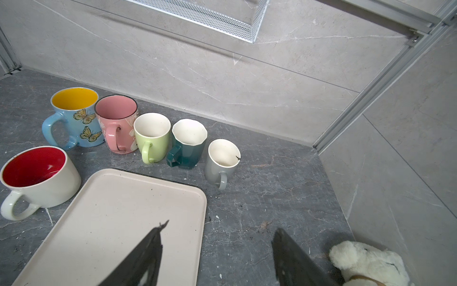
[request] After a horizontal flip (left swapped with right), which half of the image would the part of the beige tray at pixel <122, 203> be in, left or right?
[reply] right
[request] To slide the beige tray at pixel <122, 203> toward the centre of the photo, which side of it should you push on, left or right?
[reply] left
